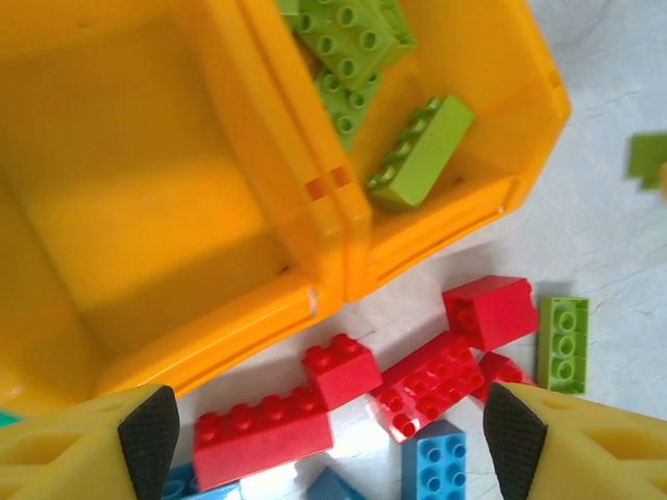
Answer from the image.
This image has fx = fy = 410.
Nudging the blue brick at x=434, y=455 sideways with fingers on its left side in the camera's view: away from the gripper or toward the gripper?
Away from the gripper.
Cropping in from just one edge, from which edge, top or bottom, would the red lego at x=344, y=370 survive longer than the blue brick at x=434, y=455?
Bottom.
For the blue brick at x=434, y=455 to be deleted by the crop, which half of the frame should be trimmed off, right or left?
Right.
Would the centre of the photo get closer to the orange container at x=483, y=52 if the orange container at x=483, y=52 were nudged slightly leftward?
Yes.
